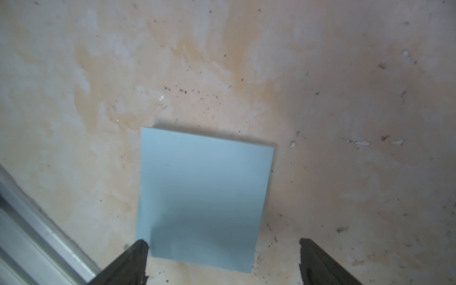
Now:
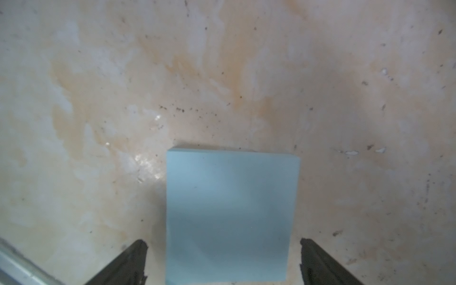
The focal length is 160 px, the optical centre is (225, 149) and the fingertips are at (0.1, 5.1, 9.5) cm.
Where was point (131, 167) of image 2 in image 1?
[137, 144]
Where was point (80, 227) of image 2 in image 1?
[92, 195]
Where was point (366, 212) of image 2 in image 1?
[377, 210]
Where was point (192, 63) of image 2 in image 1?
[195, 46]
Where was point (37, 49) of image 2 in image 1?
[64, 35]
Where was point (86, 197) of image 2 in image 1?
[98, 169]
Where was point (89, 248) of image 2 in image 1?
[99, 215]
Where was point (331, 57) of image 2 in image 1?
[342, 38]
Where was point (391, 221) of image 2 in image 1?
[408, 223]
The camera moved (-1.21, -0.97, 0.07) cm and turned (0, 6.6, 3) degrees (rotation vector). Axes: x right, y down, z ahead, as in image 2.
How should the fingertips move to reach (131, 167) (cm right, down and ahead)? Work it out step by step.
In image 1: (137, 144)
Lens distortion: small
Without the rotation = (137, 144) rotated by (0, -6.6, -3) degrees = (111, 149)
Shift in x = 111 - 131 = -20 px
Pixels from centre = 111 - 225 = -114 px
Depth = (focal length * move right - pixels from centre * move ahead) / shift = (160 * (-1.21) - (-114) * 0.07) / (-20) = (-193.6 - (-7.98)) / (-20) = -185.62 / (-20) = 9.3 cm
Right of the camera = (x - centre x) * depth / focal length = (131 - 225) * 9.3 / 160 = -5.5 cm
Down from the camera = (y - centre y) * depth / focal length = (167 - 149) * 9.3 / 160 = 1.0 cm
From the fingertips = (right, down, depth) - fingertips = (-5.5, 1.0, 9.3) - (0.1, 5.1, 9.5) = (-5.6, -4.1, -0.2) cm
Between the fingers? no
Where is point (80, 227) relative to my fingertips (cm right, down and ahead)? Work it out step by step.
In image 1: (92, 195)
Lens distortion: small
Without the rotation = (92, 195) rotated by (0, -6.6, -3) degrees = (60, 208)
Shift in x = 60 - 80 = -20 px
Pixels from centre = 60 - 225 = -165 px
Depth = (focal length * move right - pixels from centre * move ahead) / shift = (160 * (-1.21) - (-165) * 0.07) / (-20) = (-193.6 - (-11.55)) / (-20) = -182.05 / (-20) = 9.1 cm
Right of the camera: about -8.3 cm
Down from the camera: about 4.2 cm
From the fingertips = (right, down, depth) - fingertips = (-8.3, 4.2, 9.1) - (0.1, 5.1, 9.5) = (-8.4, -0.9, -0.4) cm
Between the fingers? no
